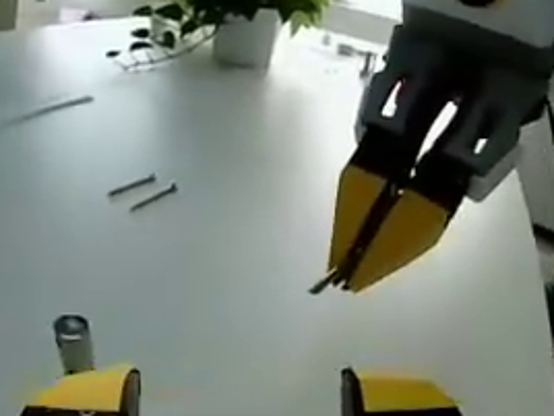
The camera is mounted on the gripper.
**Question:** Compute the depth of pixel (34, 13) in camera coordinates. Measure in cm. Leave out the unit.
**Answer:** 262.1

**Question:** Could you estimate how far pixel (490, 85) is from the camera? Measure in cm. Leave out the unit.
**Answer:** 18.2

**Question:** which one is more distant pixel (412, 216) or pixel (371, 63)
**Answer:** pixel (371, 63)

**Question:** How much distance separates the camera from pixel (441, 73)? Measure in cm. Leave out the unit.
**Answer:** 19.2

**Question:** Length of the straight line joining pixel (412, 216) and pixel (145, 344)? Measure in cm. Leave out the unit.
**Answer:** 15.0

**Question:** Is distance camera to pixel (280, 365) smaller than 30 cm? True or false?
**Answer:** True

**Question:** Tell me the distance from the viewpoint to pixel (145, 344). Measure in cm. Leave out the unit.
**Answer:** 22.0

